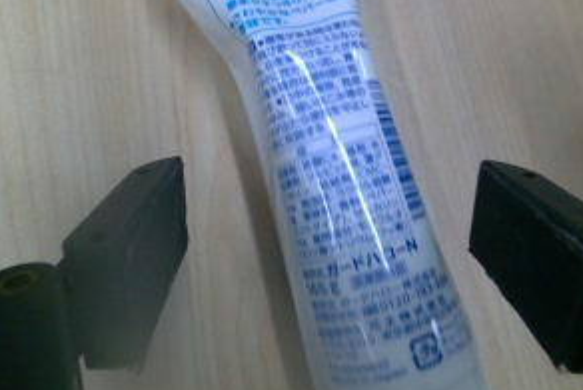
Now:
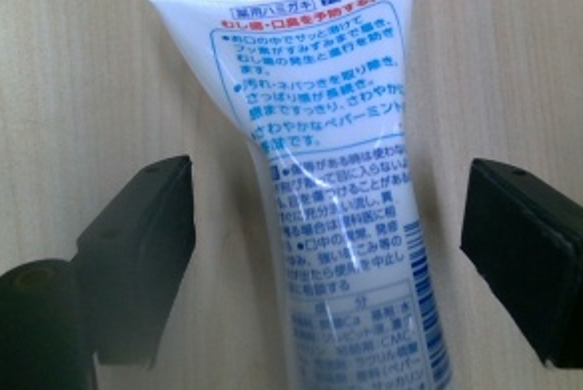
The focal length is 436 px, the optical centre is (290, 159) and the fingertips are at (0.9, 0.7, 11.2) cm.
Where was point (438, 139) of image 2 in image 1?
[398, 56]
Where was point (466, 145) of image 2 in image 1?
[423, 61]
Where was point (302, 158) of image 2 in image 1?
[274, 31]
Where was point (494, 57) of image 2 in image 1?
out of view
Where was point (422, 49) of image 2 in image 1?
out of view
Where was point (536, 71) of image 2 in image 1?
out of view
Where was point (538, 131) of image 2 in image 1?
[484, 44]
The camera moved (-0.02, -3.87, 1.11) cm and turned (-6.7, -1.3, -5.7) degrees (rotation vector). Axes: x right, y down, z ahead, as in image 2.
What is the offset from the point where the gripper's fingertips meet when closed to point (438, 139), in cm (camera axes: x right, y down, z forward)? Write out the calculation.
Same point in image 1: (398, 56)
Lens distortion: small
Without the rotation = (398, 56) rotated by (6.7, 1.3, 5.7) degrees = (425, 12)
Disparity in y = 12 - 139 = -127 px
Pixels from centre = 12 - 159 = -147 px
Depth = (focal length × move down - pixels from centre × move ahead) / disparity = (436 × (-3.87) - (-147) × 1.11) / (-127) = (-1687.32 - (-163.17)) / (-127) = -1524.15 / (-127) = 12.0 cm
Right of the camera = (x - centre x) × depth / focal length = (438 - 290) × 12.0 / 436 = 4.1 cm
Down from the camera = (y - centre y) × depth / focal length = (139 - 159) × 12.0 / 436 = -0.6 cm
Offset = (right, down, depth) - fingertips = (4.1, -0.6, 12.0) - (0.9, 0.7, 11.2) = (3.2, -1.3, 0.8) cm
Between the fingers? maybe
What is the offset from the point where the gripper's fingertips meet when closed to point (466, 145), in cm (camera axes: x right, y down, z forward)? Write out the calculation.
Same point in image 1: (423, 61)
Lens distortion: small
Without the rotation = (423, 61) rotated by (6.7, 1.3, 5.7) degrees = (450, 20)
Disparity in y = 20 - 145 = -125 px
Pixels from centre = 20 - 159 = -139 px
Depth = (focal length × move down - pixels from centre × move ahead) / disparity = (436 × (-3.87) - (-139) × 1.11) / (-125) = (-1687.32 - (-154.29)) / (-125) = -1533.03 / (-125) = 12.3 cm
Right of the camera = (x - centre x) × depth / focal length = (466 - 290) × 12.3 / 436 = 5.0 cm
Down from the camera = (y - centre y) × depth / focal length = (145 - 159) × 12.3 / 436 = -0.4 cm
Offset = (right, down, depth) - fingertips = (5.0, -0.4, 12.3) - (0.9, 0.7, 11.2) = (4.1, -1.1, 1.1) cm
Between the fingers? maybe
